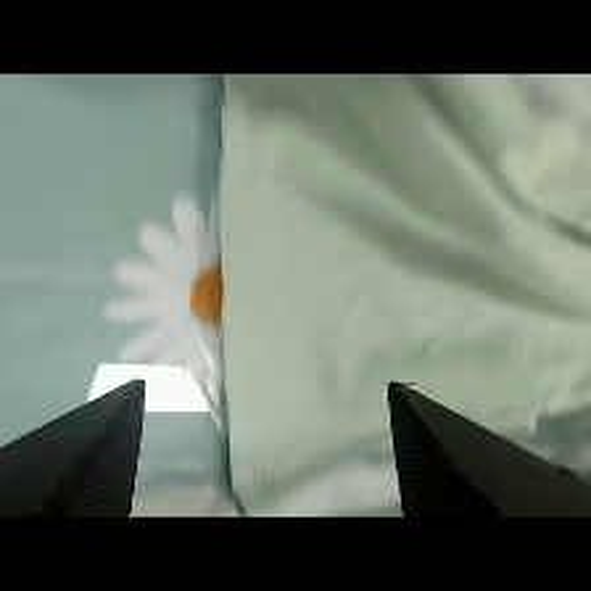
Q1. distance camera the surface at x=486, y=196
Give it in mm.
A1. 395 mm

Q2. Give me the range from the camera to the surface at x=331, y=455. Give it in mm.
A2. 427 mm

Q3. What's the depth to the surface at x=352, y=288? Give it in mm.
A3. 366 mm

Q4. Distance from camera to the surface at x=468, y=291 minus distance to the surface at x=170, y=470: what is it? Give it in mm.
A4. 81 mm

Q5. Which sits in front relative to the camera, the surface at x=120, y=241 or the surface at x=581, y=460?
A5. The surface at x=120, y=241

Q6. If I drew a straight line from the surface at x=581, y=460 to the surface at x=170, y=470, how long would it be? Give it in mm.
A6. 528 mm

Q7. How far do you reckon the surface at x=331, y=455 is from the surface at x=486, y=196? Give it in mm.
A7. 196 mm

